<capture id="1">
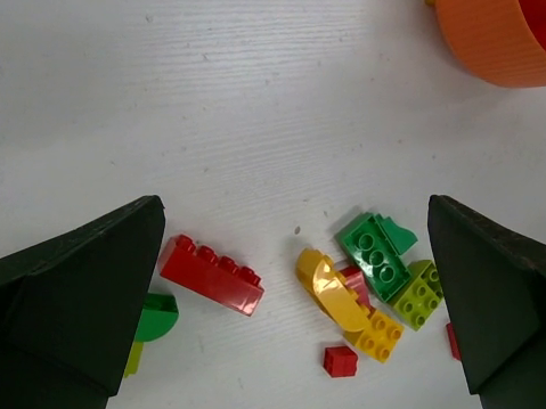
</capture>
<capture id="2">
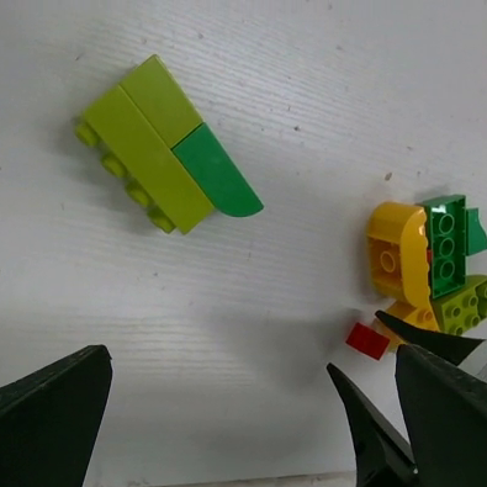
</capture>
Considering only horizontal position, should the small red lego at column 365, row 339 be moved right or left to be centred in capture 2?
left
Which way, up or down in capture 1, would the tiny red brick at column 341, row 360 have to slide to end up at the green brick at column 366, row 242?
up
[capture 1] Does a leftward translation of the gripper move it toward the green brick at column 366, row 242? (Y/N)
N.
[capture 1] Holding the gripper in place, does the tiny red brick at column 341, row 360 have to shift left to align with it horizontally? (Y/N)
Y.
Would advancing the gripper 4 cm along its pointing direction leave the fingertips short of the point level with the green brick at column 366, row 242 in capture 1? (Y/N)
Y.
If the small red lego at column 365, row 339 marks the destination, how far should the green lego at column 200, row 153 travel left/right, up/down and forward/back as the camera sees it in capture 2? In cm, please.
right 9.0 / down 8.7 / forward 9.9
